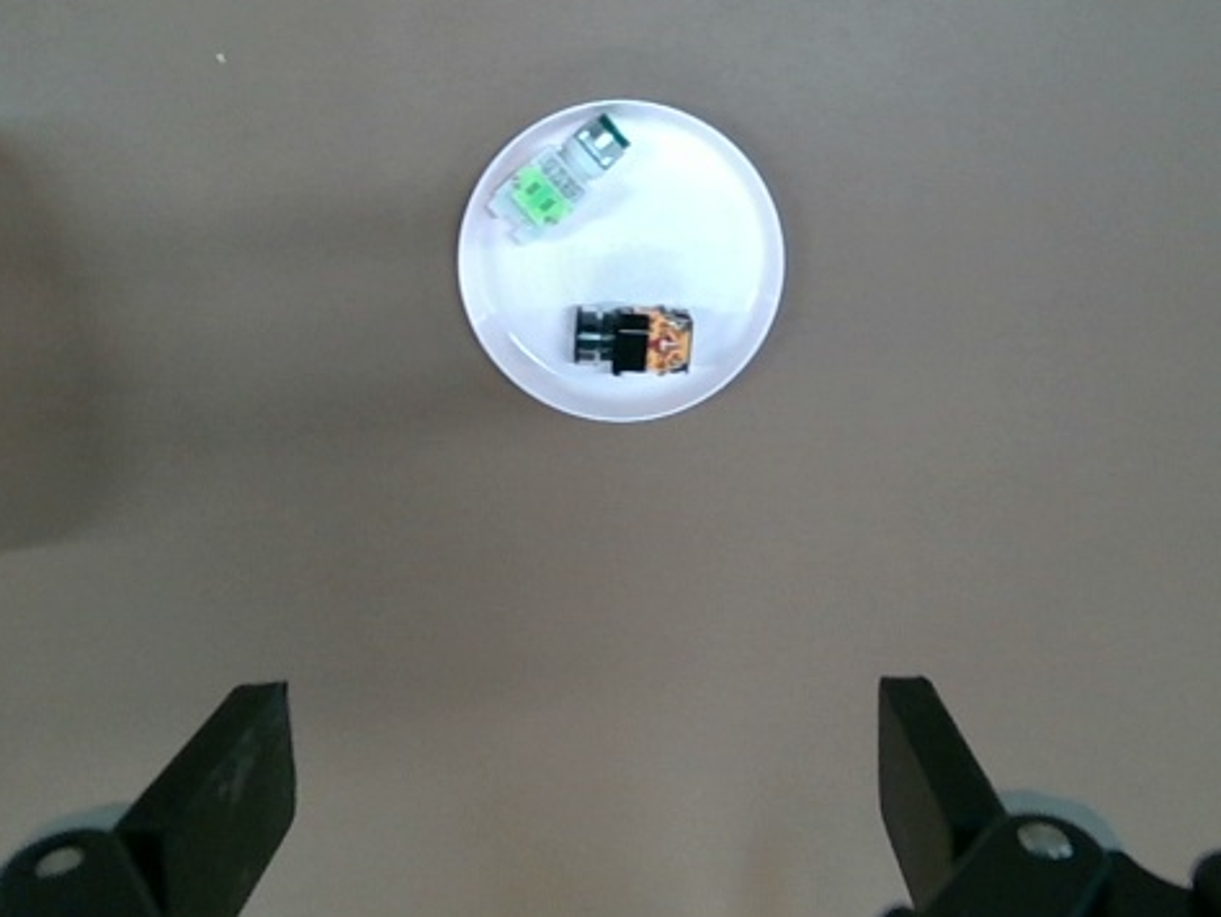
[request] Say the depth of the white plate at <719, 202>.
[reply] 22.6 in
[request] Is the white plate at <719, 202>'s width under 10 in?
[reply] yes
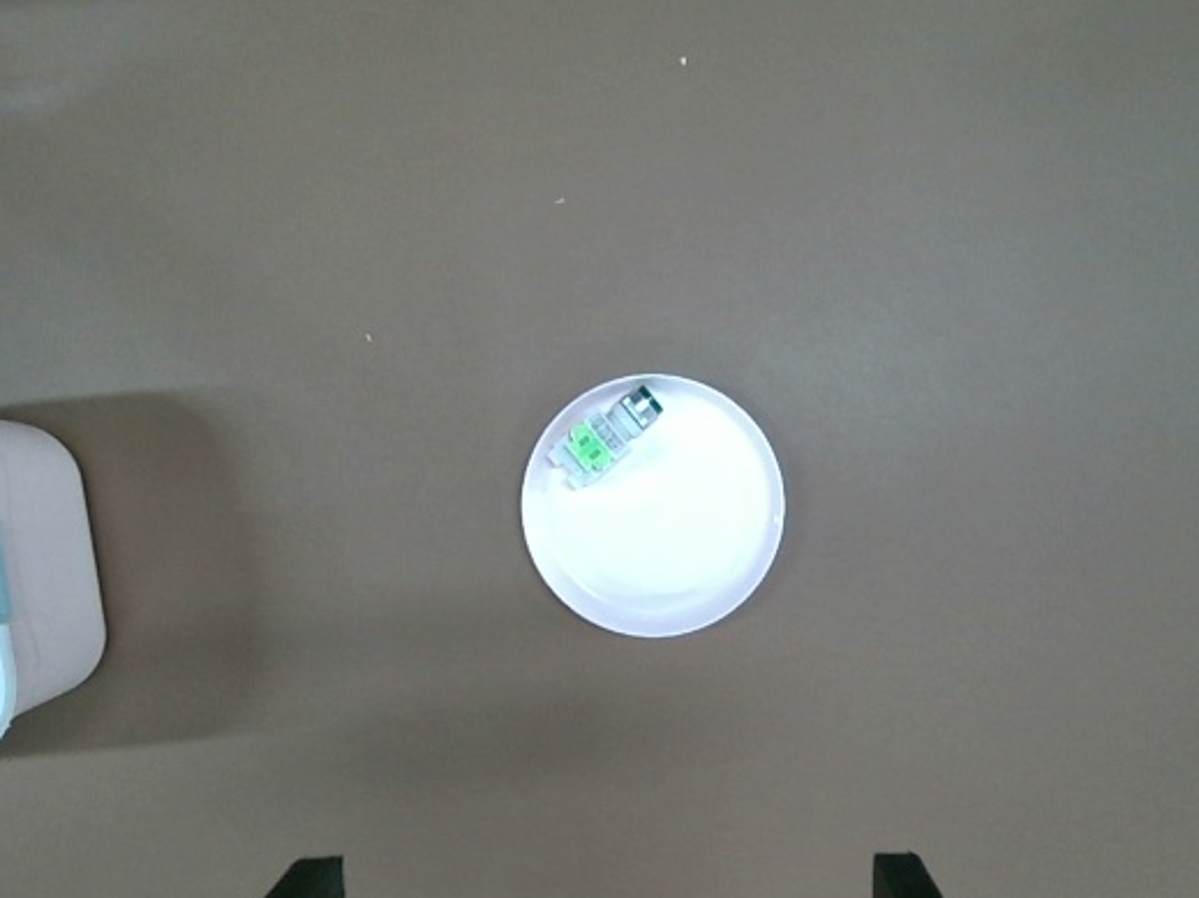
[request] Say the depth of the pink plate at <687, 552>.
[reply] 25.4 in
[request] Is the pink plate at <687, 552>'s width under 6 in?
[reply] no
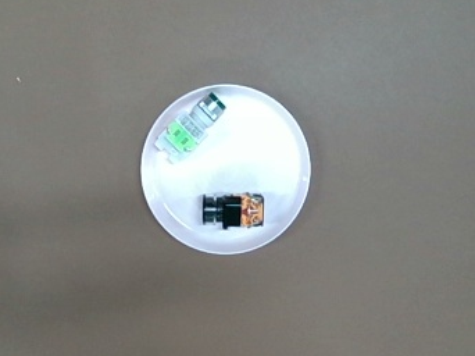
[request] Say the depth of the orange switch at <235, 212>.
[reply] 23.2 in
[request] Is the small white plate at <278, 157>'s width under 10 in?
[reply] yes
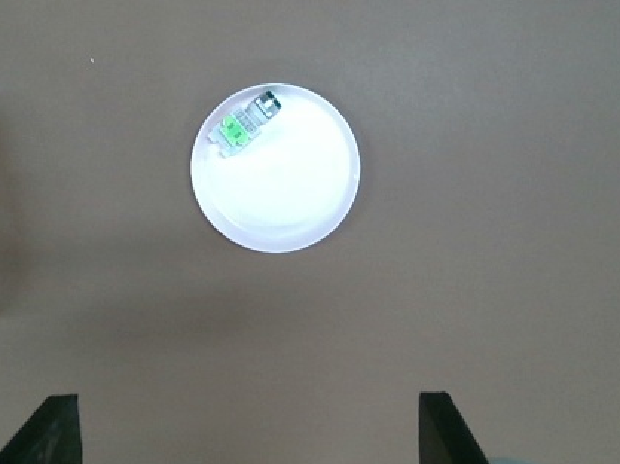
[request] Say the depth of the pink plate at <301, 200>.
[reply] 25.4 in
